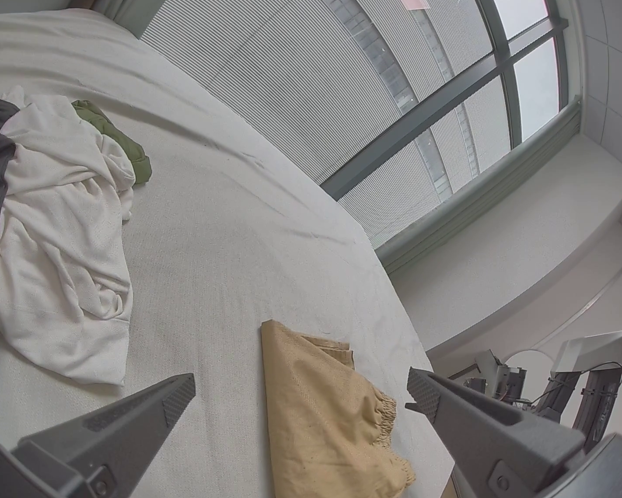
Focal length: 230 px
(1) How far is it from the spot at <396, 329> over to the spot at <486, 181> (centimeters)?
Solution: 155.8 centimeters
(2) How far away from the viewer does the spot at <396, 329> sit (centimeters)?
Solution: 78.1 centimeters
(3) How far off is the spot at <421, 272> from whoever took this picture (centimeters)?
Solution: 191.4 centimeters
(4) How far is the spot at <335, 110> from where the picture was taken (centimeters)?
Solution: 116.6 centimeters
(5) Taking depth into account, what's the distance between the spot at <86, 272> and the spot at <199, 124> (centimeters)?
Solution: 49.2 centimeters
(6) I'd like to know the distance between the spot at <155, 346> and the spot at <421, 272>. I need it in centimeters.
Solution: 208.2 centimeters
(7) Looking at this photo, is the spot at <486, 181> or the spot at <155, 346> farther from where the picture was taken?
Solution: the spot at <486, 181>
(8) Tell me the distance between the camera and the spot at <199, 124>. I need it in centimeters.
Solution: 48.1 centimeters
